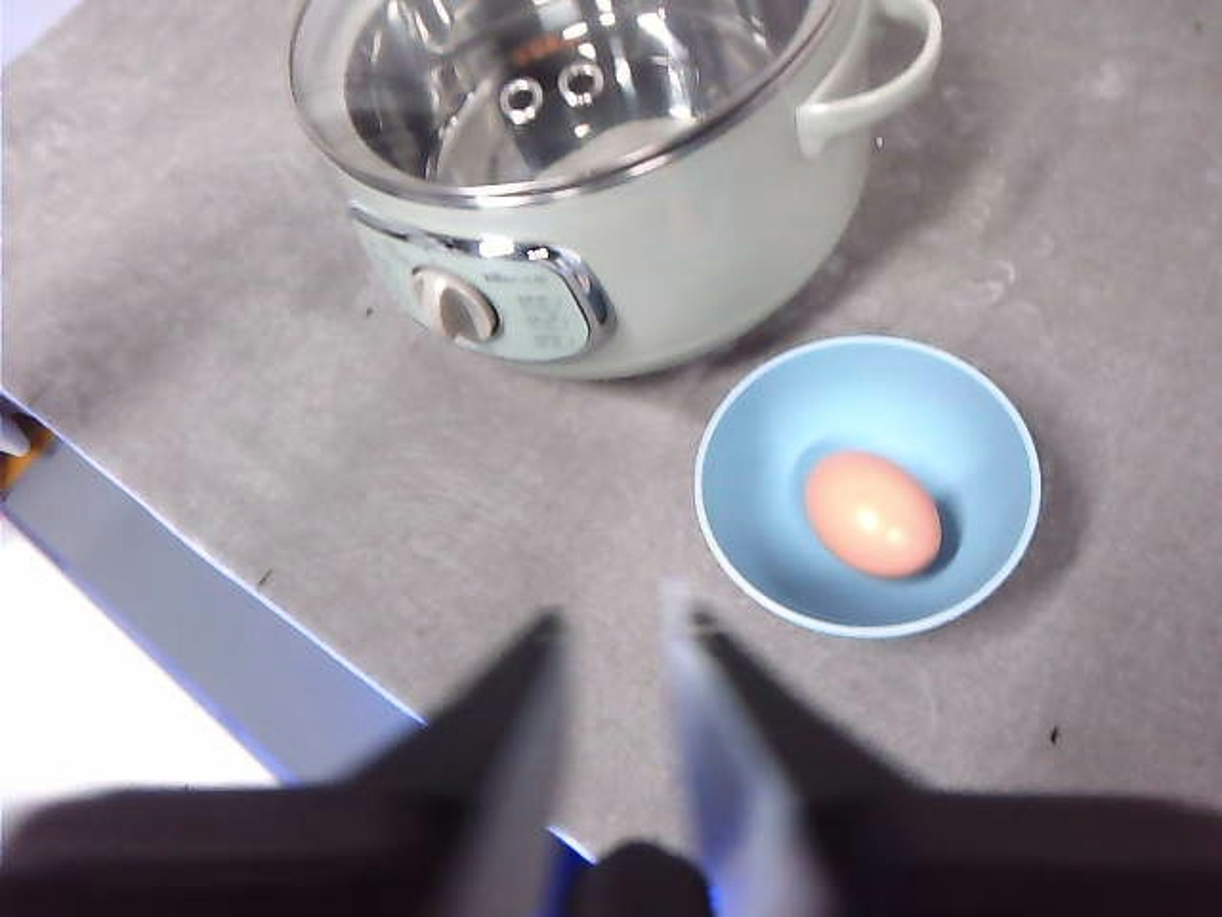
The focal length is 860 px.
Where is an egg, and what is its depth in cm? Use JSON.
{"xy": [871, 514], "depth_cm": 32.3}
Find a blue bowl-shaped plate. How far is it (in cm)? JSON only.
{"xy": [902, 400], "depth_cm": 34.9}
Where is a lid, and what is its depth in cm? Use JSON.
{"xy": [468, 104], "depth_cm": 45.0}
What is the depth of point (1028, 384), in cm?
37.5
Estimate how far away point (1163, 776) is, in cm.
29.6
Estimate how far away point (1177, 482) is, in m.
0.342
